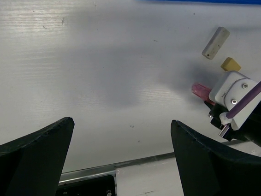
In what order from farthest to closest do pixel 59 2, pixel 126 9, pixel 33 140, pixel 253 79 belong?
pixel 253 79 → pixel 126 9 → pixel 59 2 → pixel 33 140

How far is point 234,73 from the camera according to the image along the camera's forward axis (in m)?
0.203

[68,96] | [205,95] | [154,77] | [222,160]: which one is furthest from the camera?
[205,95]

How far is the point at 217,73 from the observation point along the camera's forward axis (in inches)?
13.94

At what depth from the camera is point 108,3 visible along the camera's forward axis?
0.258m

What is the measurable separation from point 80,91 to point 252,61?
1.119 ft

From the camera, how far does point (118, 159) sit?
37.0 cm

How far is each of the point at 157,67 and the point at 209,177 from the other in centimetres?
25.4

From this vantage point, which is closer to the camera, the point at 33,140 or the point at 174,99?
the point at 33,140

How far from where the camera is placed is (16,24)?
238 mm

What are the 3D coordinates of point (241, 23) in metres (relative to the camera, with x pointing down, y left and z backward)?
(-0.134, -0.199, -0.327)

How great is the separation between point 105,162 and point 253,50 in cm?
36.9

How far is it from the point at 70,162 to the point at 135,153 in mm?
131

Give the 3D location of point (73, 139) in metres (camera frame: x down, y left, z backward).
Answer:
(0.075, 0.103, -0.325)

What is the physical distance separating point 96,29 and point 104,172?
273 mm

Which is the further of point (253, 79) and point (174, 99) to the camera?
point (253, 79)

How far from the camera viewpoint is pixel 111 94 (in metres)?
0.312

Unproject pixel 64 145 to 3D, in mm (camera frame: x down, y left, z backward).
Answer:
(35, 49, -131)

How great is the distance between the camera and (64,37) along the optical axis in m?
0.260

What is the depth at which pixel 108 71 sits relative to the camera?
11.63 inches

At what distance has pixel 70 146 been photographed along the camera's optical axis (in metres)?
0.329

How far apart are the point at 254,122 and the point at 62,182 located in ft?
1.140

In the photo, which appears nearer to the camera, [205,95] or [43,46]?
[43,46]
